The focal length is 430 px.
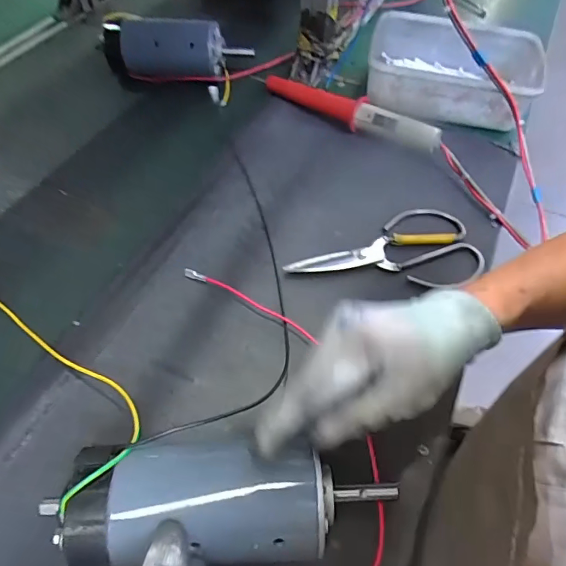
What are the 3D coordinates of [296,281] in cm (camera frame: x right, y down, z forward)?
(1.4, -0.2, 43.5)

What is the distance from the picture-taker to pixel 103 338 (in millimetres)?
399

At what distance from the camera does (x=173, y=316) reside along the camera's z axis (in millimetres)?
414

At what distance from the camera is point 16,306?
416 millimetres

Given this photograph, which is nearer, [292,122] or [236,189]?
[236,189]

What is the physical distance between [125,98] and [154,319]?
1.328ft

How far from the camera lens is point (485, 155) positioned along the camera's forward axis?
0.574 meters

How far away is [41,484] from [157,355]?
0.127 metres

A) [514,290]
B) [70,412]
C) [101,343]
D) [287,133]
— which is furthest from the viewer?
[287,133]

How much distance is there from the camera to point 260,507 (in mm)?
266

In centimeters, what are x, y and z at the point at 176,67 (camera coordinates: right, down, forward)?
(-15.5, -31.4, 63.3)

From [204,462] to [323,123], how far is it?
1.503 feet

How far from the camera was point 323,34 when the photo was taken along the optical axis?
630mm

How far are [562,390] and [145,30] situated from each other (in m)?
0.670

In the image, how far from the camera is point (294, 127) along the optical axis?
0.578 meters

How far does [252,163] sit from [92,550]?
41.5cm

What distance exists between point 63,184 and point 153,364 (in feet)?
0.939

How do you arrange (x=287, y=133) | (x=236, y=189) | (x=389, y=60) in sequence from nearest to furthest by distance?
(x=236, y=189) < (x=287, y=133) < (x=389, y=60)

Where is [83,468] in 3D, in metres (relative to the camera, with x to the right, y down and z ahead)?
(-0.123, 0.115, 0.269)

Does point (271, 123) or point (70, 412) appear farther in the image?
point (271, 123)

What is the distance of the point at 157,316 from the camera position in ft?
1.359

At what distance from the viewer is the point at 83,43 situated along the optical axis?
82.1 centimetres
